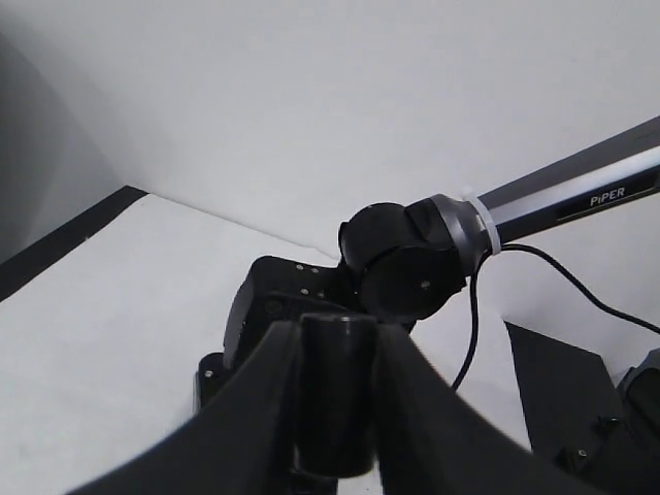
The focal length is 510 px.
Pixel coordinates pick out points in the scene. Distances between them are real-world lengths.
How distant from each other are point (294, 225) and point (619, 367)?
1.722 ft

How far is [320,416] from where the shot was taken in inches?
4.06

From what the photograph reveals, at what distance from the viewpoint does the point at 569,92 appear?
1.947 feet

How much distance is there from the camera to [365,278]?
33.4cm

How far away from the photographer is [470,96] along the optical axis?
0.617 m

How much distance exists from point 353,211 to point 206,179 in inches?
8.69

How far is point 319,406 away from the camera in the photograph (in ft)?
0.339

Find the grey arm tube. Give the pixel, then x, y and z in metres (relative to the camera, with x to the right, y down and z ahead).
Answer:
(608, 190), at (0.195, -0.025, 0.361)

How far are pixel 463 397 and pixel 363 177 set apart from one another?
30.5 cm

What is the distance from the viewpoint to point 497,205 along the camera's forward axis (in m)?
0.375

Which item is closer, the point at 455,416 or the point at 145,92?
the point at 455,416

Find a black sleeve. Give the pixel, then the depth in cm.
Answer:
[335, 403], 10.3 cm

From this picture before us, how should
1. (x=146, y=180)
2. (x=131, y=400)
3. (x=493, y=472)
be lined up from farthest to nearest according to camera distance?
(x=146, y=180) > (x=131, y=400) > (x=493, y=472)

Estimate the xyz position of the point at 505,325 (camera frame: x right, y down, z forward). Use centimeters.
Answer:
(25.9, 14.8, 75.5)

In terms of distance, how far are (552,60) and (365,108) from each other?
0.221 metres

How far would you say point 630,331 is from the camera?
72.9 centimetres

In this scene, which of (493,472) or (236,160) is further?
(236,160)

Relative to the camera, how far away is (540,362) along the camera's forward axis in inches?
27.60

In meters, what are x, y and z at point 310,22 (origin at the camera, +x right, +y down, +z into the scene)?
(-0.024, -0.244, 0.615)
